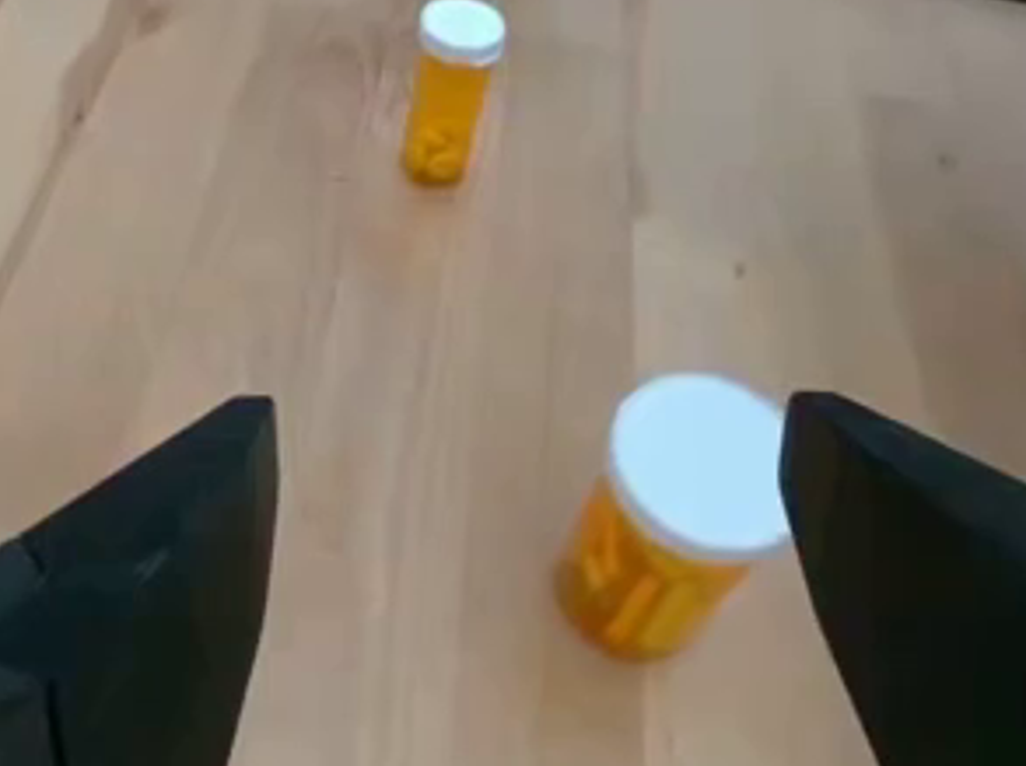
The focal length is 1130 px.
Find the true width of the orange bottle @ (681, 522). 3.9 cm
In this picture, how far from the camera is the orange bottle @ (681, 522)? 23.5 cm
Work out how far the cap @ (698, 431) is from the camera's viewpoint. 25.0 cm
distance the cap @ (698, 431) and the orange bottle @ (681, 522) 2.3 cm
